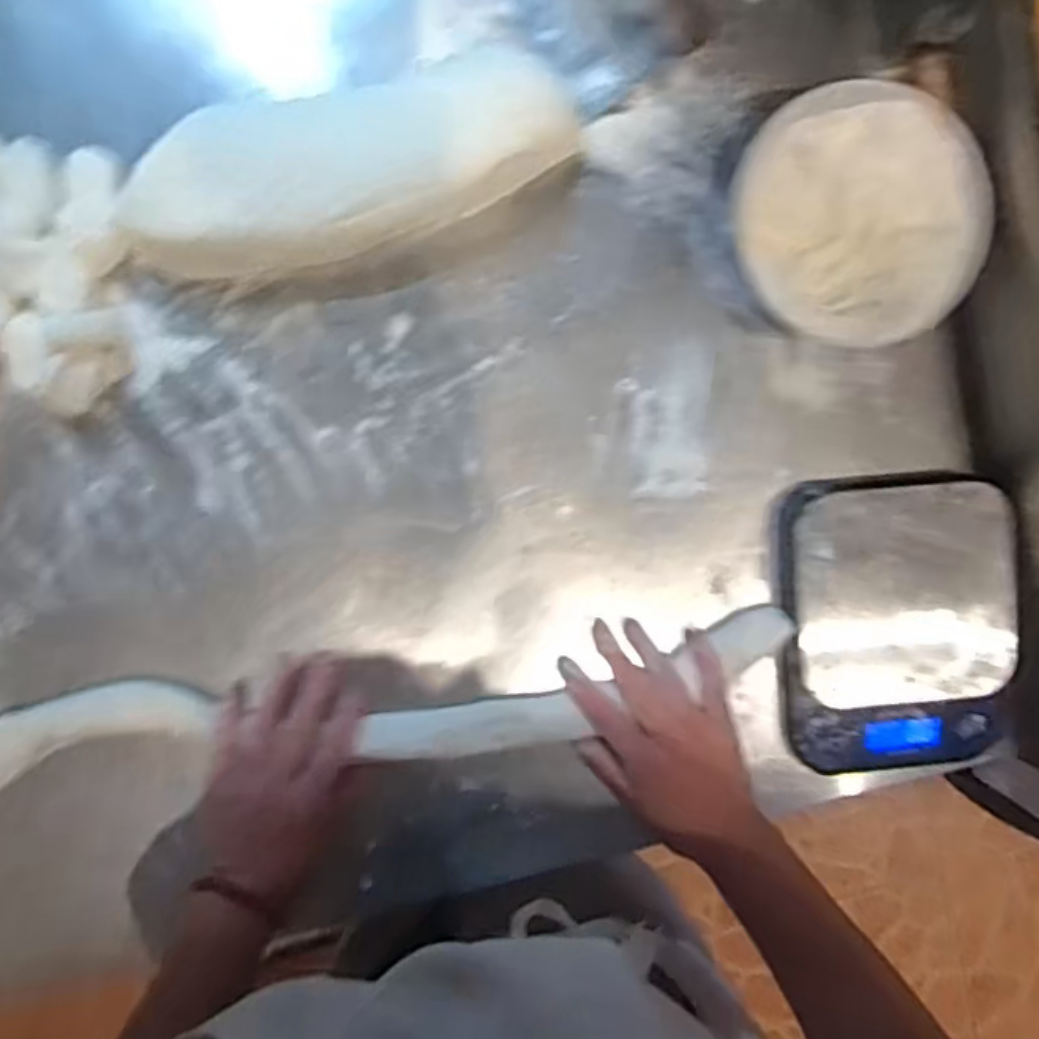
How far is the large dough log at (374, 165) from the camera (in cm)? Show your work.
Edges: (115, 222), (580, 124)
Physical size: about 29.0 cm
Size in the image = sqrt((580 - 115)^2 + (222 - 124)^2) = 475 px
Focal length: about 890 px
Distance from the camera = focal length * physical size / size in the image = 890 * 29.0 / 475 = 54.3 cm
